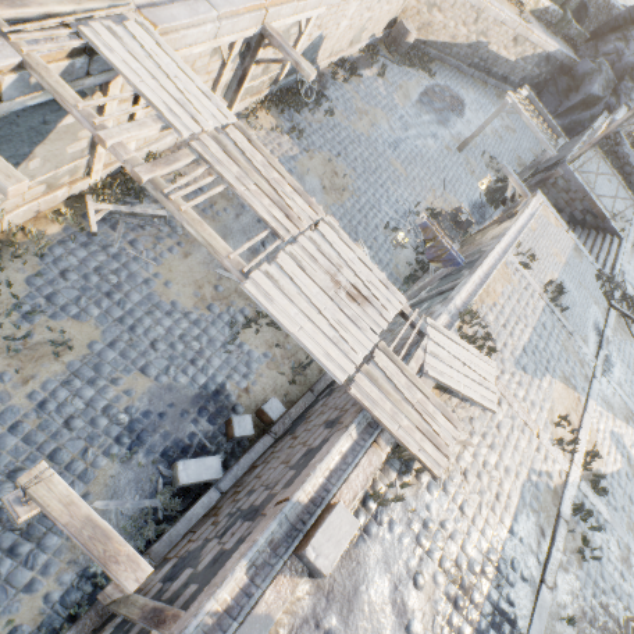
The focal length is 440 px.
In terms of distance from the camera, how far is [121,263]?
9566 millimetres

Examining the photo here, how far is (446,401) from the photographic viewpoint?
7.70 metres

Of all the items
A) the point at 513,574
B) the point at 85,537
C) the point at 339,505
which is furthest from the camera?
the point at 513,574

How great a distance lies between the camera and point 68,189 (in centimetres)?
942

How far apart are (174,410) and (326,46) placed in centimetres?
1356

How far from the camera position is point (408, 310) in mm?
8054

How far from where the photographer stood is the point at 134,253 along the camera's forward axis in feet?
32.1

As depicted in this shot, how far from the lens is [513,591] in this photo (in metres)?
6.49

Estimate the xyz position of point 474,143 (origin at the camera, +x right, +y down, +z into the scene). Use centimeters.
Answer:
(789, -853, 2180)

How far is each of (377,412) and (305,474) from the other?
137cm

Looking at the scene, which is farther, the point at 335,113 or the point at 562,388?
the point at 335,113

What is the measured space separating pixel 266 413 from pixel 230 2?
830cm

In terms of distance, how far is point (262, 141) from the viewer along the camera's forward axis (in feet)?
44.4

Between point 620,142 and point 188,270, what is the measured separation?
75.4 feet

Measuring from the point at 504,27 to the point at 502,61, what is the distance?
8.45 feet

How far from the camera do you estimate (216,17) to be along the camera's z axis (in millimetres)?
9234

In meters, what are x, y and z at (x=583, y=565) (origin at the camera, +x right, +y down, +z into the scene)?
(4.97, 4.65, 7.54)

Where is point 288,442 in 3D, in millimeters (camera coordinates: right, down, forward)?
(-498, 2359, 8268)

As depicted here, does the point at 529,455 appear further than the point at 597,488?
No

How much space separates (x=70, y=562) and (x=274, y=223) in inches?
233

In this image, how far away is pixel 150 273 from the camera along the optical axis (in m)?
9.78

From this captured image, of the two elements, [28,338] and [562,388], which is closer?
[28,338]

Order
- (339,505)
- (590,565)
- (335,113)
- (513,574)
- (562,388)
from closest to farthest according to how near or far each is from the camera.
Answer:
(339,505) → (513,574) → (590,565) → (562,388) → (335,113)
